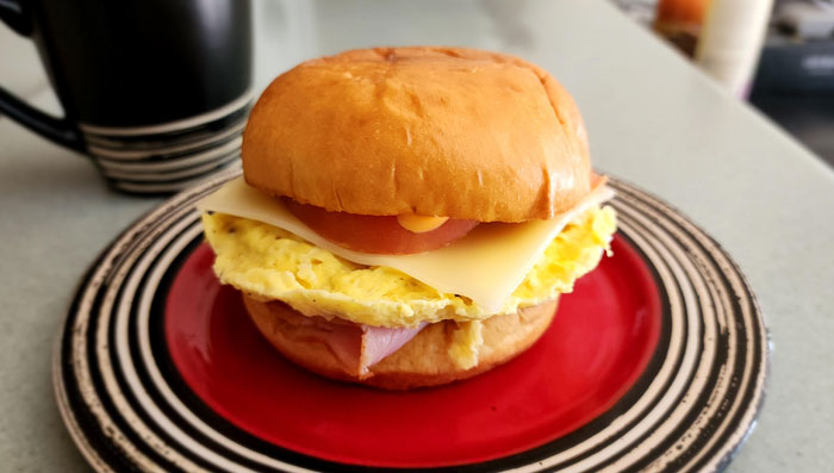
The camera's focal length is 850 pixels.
Find the distance between the yellow egg patty at pixel (385, 285) and the camera. [mm] Digits only. 239
Tell me the distance between the slice of cheese at pixel (440, 267) and the breakfast sandwich at pixel (409, 212). [mm] Digits only. 19
Looking at this photo, what's the depth of the slice of cheese at pixel (440, 267) (mm)? Digits only. 243
If you stretched a string from the slice of tomato at pixel (377, 231) straight to the spot at pixel (708, 291), how long would it be (mm)? Digits only. 114
